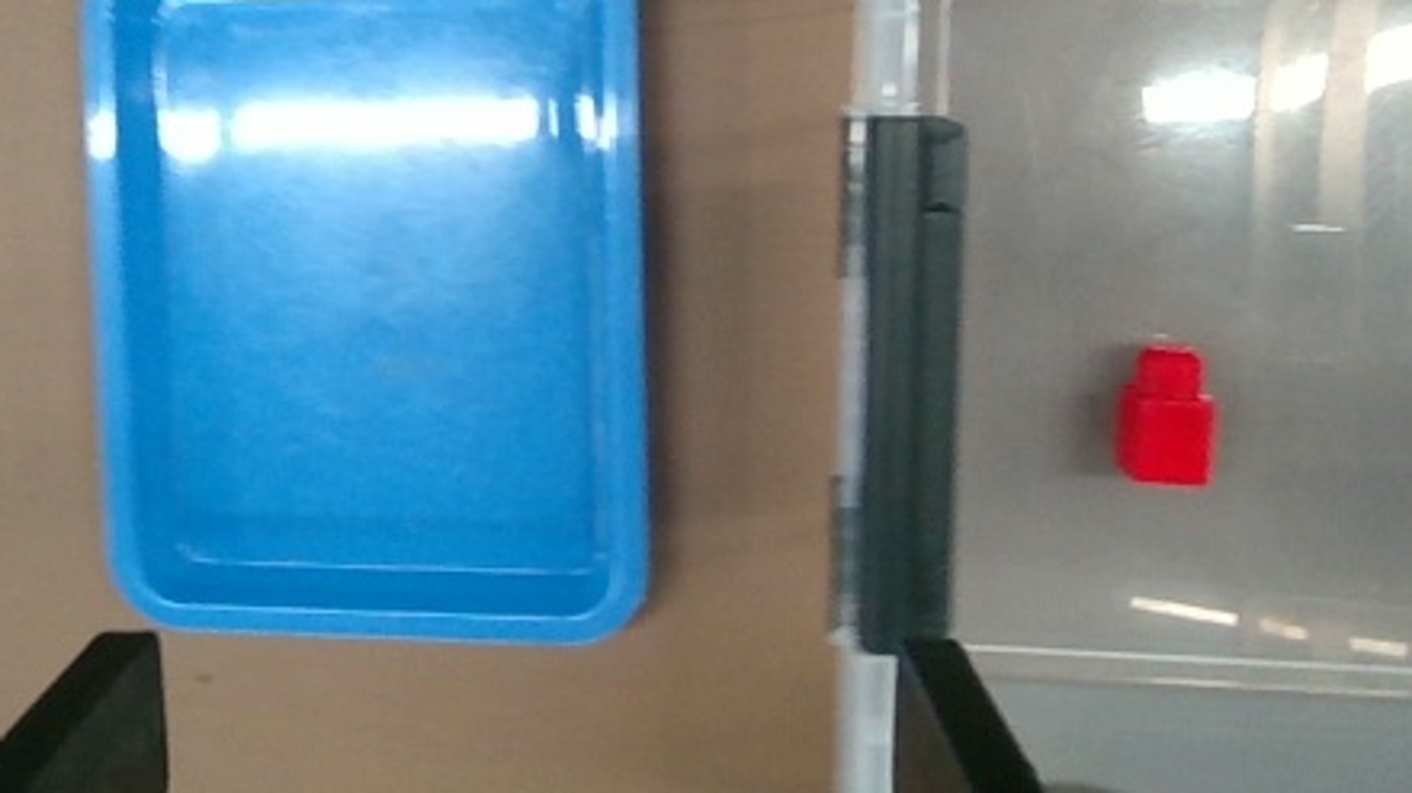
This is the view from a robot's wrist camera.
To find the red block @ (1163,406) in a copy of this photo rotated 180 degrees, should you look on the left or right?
Left.
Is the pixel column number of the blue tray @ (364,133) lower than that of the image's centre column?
Yes.
